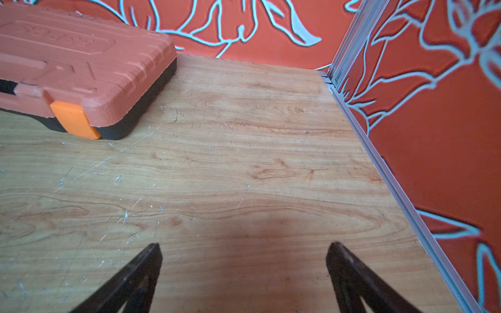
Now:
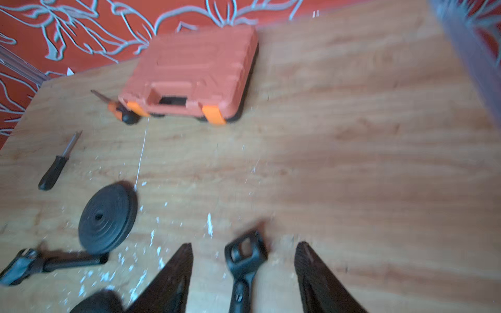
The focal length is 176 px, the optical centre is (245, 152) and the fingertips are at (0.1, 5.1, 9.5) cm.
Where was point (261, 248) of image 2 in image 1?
out of view
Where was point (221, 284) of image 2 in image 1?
out of view
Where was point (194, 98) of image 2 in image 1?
[37, 83]
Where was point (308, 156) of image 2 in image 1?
[217, 199]
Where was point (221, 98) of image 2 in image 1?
[90, 94]
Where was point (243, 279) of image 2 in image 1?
out of view
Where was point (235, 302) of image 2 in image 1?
out of view
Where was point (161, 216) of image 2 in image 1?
out of view
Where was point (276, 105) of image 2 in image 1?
[184, 129]
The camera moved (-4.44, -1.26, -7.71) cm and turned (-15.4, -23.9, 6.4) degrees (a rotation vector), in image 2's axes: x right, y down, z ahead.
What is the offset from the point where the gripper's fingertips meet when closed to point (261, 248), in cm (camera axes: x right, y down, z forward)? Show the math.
In image 1: out of view, so can't triangulate
Depth ≈ 21.8 cm
Right of the camera ≈ 2.0 cm
Down from the camera ≈ 11.1 cm
Offset = (right, down, depth) − fingertips = (2.0, 11.1, 21.8) − (0.1, 5.1, 9.5) = (1.9, 6.0, 12.3) cm
Is that point where the fingertips would close? no
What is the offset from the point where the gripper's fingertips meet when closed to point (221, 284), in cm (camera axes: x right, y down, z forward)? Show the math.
In image 1: out of view, so can't triangulate
Depth ≈ 23.4 cm
Right of the camera ≈ -3.2 cm
Down from the camera ≈ 16.5 cm
Offset = (right, down, depth) − fingertips = (-3.2, 16.5, 23.4) − (0.1, 5.1, 9.5) = (-3.3, 11.4, 13.9) cm
Is that point where the fingertips would close? no
